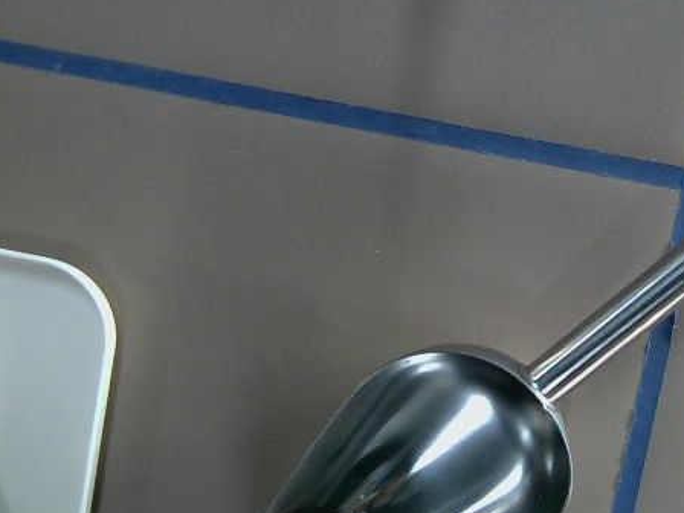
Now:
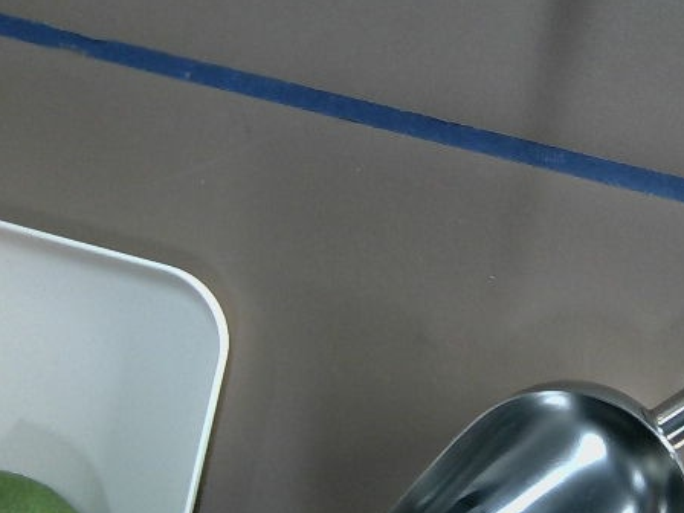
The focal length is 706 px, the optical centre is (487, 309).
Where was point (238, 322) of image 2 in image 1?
[126, 311]
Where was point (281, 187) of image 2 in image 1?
[160, 173]
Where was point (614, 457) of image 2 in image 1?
[501, 416]
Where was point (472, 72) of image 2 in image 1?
[342, 50]
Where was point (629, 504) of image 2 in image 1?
[518, 461]
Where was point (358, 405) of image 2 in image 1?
[252, 386]
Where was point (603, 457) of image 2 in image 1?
[491, 417]
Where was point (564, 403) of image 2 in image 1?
[446, 366]
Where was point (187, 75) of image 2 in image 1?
[57, 67]
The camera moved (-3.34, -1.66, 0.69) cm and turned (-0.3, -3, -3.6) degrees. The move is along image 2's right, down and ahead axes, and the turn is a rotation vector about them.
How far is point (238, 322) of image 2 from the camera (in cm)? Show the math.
In image 1: (126, 311)
Lens distortion: small
Corrected for the turn = (126, 311) rotated by (0.3, 3, 3.6) degrees = (172, 286)
Parallax in x = 172 − 238 = -66 px
Pixels from centre = 172 − 487 = -315 px
Depth = (focal length × move right − pixels from centre × move ahead) ÷ parallax = (706 × (-3.34) − (-315) × 0.69) ÷ (-66) = (-2358.04 − (-217.35)) ÷ (-66) = -2140.69 ÷ (-66) = 32.4 cm
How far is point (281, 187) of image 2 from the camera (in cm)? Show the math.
In image 1: (160, 173)
Lens distortion: small
Corrected for the turn = (160, 173) rotated by (0.3, 3, 3.6) degrees = (213, 154)
Parallax in x = 213 − 281 = -68 px
Pixels from centre = 213 − 487 = -274 px
Depth = (focal length × move right − pixels from centre × move ahead) ÷ parallax = (706 × (-3.34) − (-274) × 0.69) ÷ (-68) = (-2358.04 − (-189.06)) ÷ (-68) = -2168.98 ÷ (-68) = 31.9 cm
